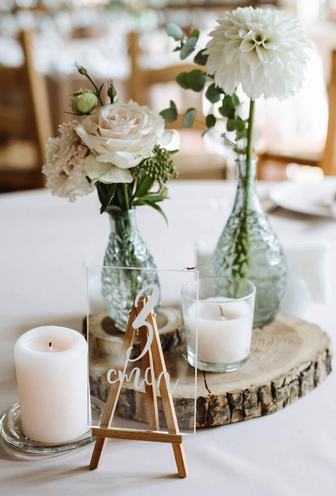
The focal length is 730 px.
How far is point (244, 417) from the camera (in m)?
0.684
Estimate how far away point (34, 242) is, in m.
1.125
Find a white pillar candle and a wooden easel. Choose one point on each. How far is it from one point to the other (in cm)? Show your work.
White pillar candle: pixel (52, 383), depth ~ 63.1 cm
Wooden easel: pixel (149, 396), depth ~ 61.4 cm
Difference in the image plane ~ 8.5 cm
Depth difference = 63.1 - 61.4 = 1.7 cm
Total distance = sqrt(difference in the image plane**2 + depth difference**2) = sqrt(8.5**2 + 1.7**2) = 8.7 cm
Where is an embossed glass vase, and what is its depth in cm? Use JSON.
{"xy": [252, 247], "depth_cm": 78.9}
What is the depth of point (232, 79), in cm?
68.2
